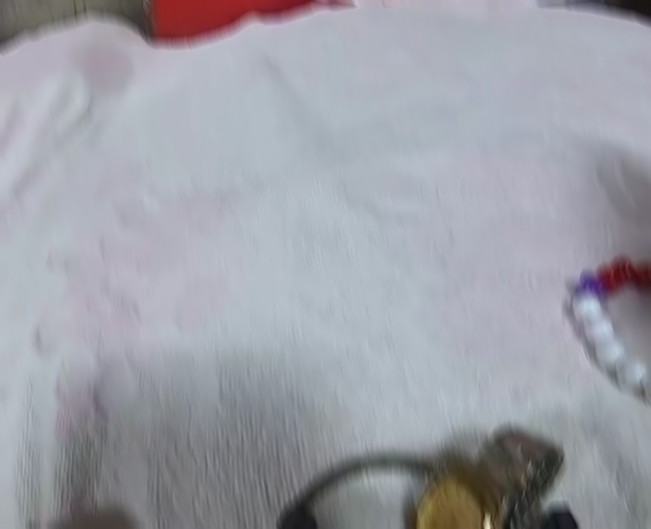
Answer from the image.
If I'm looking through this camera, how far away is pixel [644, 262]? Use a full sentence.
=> From the viewpoint of this photo, pixel [644, 262] is 16.6 centimetres away.
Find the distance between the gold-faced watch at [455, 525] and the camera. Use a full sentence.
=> The depth of the gold-faced watch at [455, 525] is 9.9 centimetres.
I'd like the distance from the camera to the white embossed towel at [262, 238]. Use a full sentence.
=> The camera is separated from the white embossed towel at [262, 238] by 19.7 centimetres.
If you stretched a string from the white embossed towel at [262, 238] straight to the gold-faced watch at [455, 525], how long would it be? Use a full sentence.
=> A string stretched from the white embossed towel at [262, 238] to the gold-faced watch at [455, 525] would measure 13.2 centimetres.
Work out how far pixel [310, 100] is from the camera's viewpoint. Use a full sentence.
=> Pixel [310, 100] appears at a camera distance of 29.7 centimetres.
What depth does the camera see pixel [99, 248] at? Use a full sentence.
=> The range from the camera to pixel [99, 248] is 22.0 centimetres.
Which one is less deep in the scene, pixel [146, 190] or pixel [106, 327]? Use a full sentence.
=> In the comparison between pixel [146, 190] and pixel [106, 327], the closer to the camera is pixel [106, 327].
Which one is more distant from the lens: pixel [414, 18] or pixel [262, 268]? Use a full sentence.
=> For pixel [414, 18] versus pixel [262, 268], the deeper object is pixel [414, 18].
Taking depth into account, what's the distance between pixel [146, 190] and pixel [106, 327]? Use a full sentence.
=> The segment joining pixel [146, 190] and pixel [106, 327] has a length of 9.3 centimetres.
